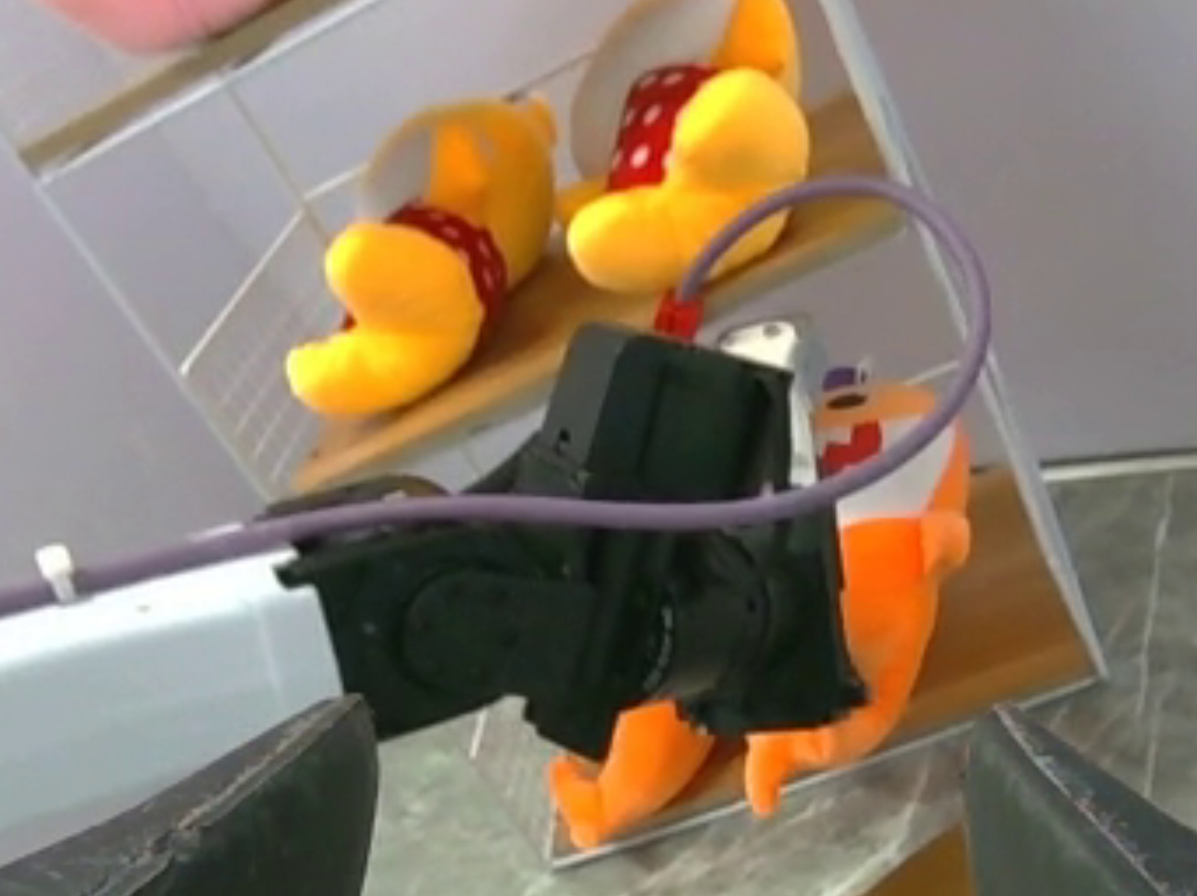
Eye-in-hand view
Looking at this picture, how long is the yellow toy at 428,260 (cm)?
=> 16.1
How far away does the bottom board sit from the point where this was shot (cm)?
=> 67.0
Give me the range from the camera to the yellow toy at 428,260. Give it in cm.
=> 56.2
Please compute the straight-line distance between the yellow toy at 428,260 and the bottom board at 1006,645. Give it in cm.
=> 32.5
